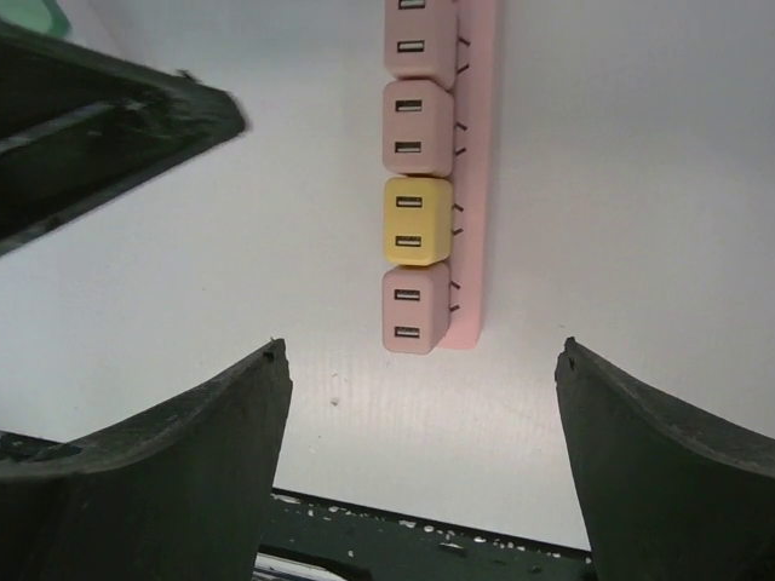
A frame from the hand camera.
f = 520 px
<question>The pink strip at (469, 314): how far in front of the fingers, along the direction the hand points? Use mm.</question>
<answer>89 mm</answer>
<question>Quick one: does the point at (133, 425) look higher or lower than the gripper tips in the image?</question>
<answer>Lower</answer>
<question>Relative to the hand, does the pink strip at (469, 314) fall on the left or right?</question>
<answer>Right</answer>
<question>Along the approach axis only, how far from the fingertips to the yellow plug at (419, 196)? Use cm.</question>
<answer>10.2 cm</answer>
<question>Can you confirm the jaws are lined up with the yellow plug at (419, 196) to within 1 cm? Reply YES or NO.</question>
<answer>NO</answer>
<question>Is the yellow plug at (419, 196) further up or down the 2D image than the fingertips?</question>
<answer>Up</answer>
